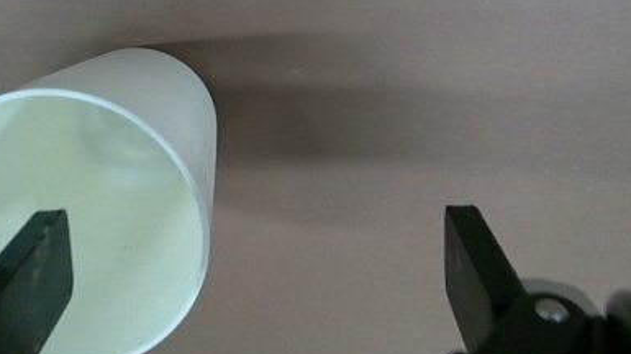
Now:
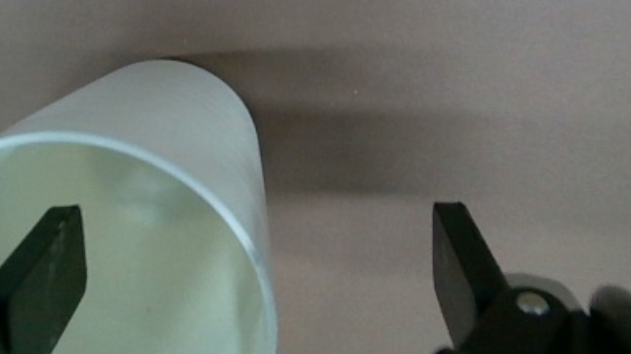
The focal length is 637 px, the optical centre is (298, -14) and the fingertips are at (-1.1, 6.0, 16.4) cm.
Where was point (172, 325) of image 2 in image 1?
[144, 253]
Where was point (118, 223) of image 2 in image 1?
[99, 178]
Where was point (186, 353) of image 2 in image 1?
[153, 271]
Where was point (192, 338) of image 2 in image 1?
[159, 264]
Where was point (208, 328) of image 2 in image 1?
[171, 256]
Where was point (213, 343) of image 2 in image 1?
[174, 267]
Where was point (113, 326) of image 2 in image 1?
[96, 259]
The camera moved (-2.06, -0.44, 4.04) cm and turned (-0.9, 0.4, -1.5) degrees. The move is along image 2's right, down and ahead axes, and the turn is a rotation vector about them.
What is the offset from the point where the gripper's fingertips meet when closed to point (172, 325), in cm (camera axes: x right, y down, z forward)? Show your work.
In image 1: (144, 253)
Lens distortion: small
With the camera's turn undone = (144, 253) rotated by (0.9, -0.4, 1.5) degrees = (134, 238)
Disparity in y = 238 − 325 = -87 px
Pixels from centre = 238 − (-14) = 252 px
Depth = (focal length × move down − pixels from centre × move ahead) / disparity = (637 × (-0.44) − 252 × 4.04) / (-87) = (-280.28 − 1018.08) / (-87) = -1298.36 / (-87) = 14.9 cm
Right of the camera = (x − centre x) × depth / focal length = (172 − 298) × 14.9 / 637 = -2.9 cm
Down from the camera = (y − centre y) × depth / focal length = (325 − (-14)) × 14.9 / 637 = 7.9 cm
From the fingertips = (right, down, depth) − fingertips = (-2.9, 7.9, 14.9) − (-1.1, 6.0, 16.4) = (-1.8, 1.9, -1.5) cm
Between the fingers? no
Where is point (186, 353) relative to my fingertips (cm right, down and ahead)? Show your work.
In image 1: (153, 271)
Lens distortion: small
With the camera's turn undone = (153, 271) rotated by (0.9, -0.4, 1.5) degrees = (142, 256)
Disparity in y = 256 − 353 = -97 px
Pixels from centre = 256 − (-14) = 270 px
Depth = (focal length × move down − pixels from centre × move ahead) / disparity = (637 × (-0.44) − 270 × 4.04) / (-97) = (-280.28 − 1090.8) / (-97) = -1371.08 / (-97) = 14.1 cm
Right of the camera = (x − centre x) × depth / focal length = (186 − 298) × 14.1 / 637 = -2.5 cm
Down from the camera = (y − centre y) × depth / focal length = (353 − (-14)) × 14.1 / 637 = 8.1 cm
From the fingertips = (right, down, depth) − fingertips = (-2.5, 8.1, 14.1) − (-1.1, 6.0, 16.4) = (-1.4, 2.1, -2.3) cm
Between the fingers? no
